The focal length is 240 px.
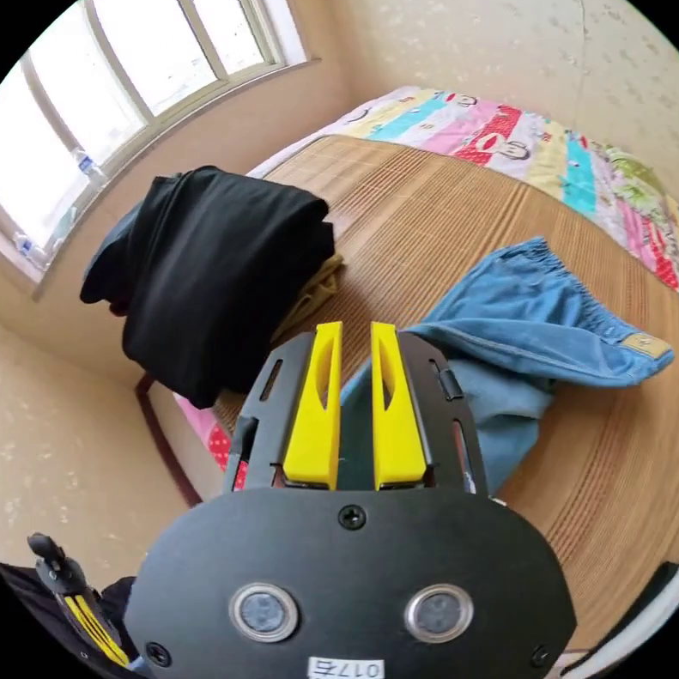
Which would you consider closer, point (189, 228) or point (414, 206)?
point (189, 228)

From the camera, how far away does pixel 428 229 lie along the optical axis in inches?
17.76

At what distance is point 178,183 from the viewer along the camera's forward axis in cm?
32.3

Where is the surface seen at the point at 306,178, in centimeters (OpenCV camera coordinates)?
(-10.6, -49.6, 63.8)

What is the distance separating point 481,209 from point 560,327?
33.8 centimetres

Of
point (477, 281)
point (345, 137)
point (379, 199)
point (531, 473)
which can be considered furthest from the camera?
point (345, 137)

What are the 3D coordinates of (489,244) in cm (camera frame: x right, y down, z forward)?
(30.4, -19.2, 40.4)

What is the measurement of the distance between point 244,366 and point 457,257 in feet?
1.39

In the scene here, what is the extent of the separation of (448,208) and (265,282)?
0.44 meters

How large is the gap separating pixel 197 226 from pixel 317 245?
0.625 ft

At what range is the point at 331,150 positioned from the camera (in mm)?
689

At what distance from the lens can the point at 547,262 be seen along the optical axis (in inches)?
13.29

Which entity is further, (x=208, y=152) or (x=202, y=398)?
(x=208, y=152)

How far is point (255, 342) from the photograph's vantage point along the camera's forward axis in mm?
348

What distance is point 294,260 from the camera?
0.33 meters

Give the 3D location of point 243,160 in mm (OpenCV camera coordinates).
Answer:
(-577, -1033, 1106)

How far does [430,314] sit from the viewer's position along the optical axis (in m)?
0.37

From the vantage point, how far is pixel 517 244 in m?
0.38

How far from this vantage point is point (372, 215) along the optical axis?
19.80 inches

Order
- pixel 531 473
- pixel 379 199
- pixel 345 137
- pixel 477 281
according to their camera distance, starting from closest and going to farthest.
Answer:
1. pixel 531 473
2. pixel 477 281
3. pixel 379 199
4. pixel 345 137

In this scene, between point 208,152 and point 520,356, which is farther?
point 208,152

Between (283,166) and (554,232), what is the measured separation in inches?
33.74

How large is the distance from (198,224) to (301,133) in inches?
57.49
